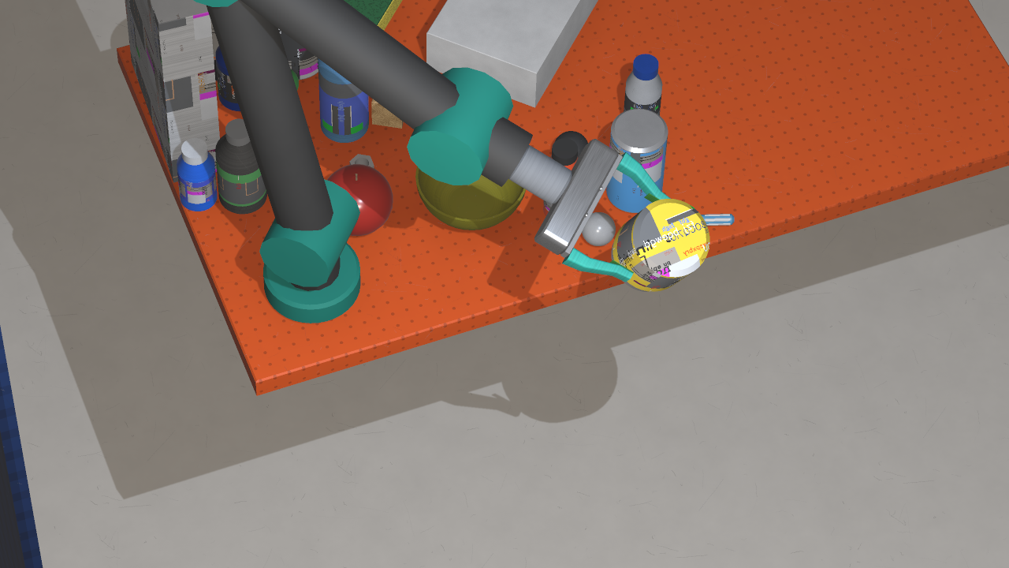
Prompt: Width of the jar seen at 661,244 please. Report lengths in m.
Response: That'd be about 0.10m.

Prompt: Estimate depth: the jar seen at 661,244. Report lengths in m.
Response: 3.48m or so.

